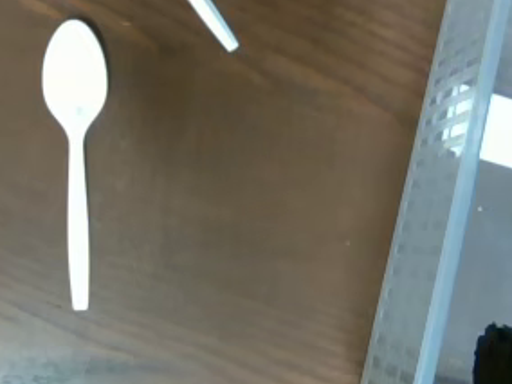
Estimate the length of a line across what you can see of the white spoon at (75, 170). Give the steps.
Actual size ≈ 17.0 cm
Endpoints: (75, 20), (75, 309)
Apparent size = 309 − 20 = 289 px
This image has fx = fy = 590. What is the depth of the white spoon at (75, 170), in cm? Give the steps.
Distance = focal length × actual size ÷ apparent size = 590 × 17.0 ÷ 289 = 34.7 cm
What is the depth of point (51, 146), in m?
0.349
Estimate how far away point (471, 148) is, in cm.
28.9
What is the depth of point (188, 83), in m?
0.365
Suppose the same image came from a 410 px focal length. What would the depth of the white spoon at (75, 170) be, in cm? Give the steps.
Distance = focal length × actual size ÷ apparent size = 410 × 17.0 ÷ 289 = 24.1 cm
